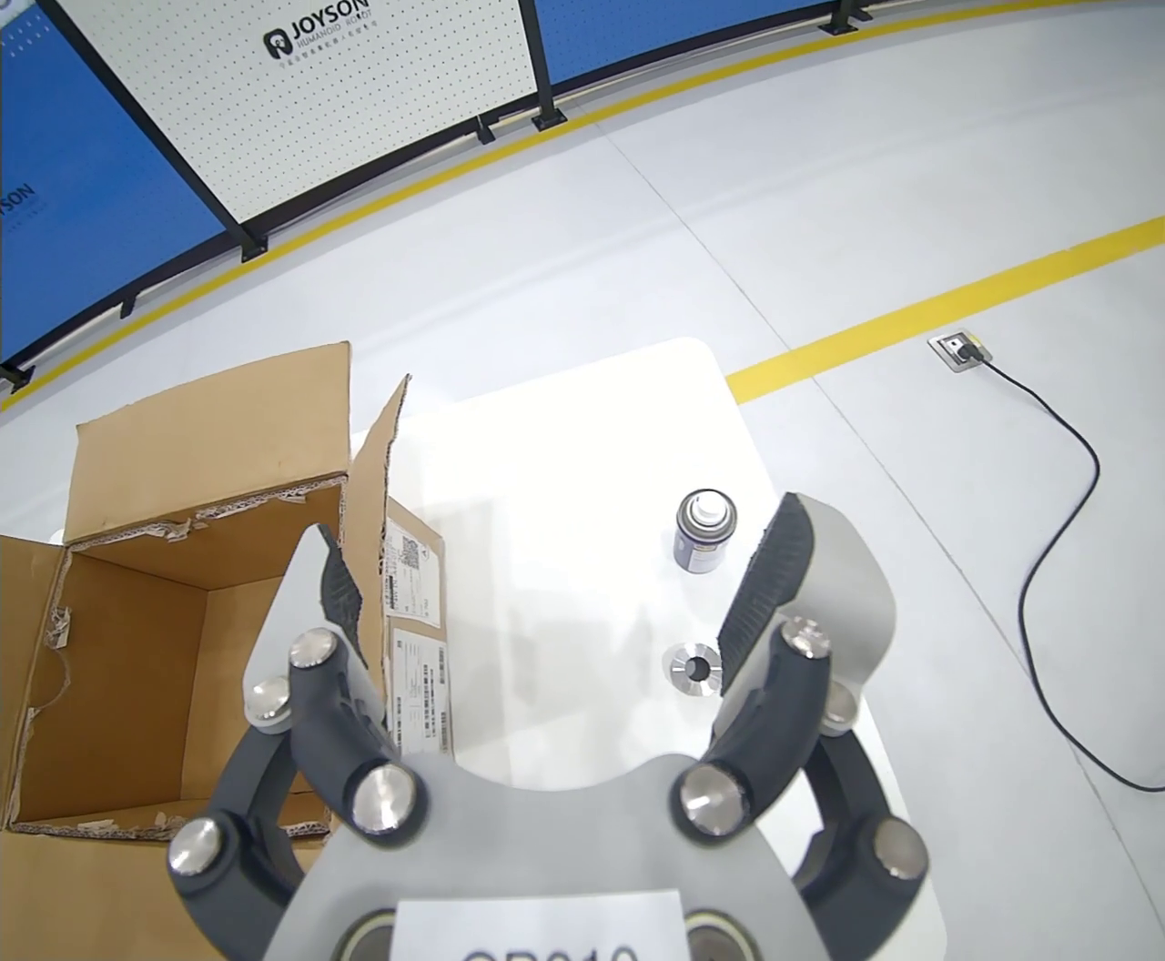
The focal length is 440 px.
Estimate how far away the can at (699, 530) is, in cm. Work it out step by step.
Real size: about 4.1 cm
Opposite edges: (676, 529), (732, 533)
Size in the image = sqrt((732 - 676)^2 + (533 - 529)^2) = 56 px
Depth = focal length * real size / size in the image = 440 * 4.1 / 56 = 32.2 cm
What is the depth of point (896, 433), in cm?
99.4
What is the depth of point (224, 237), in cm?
190.6
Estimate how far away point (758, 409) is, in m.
1.097
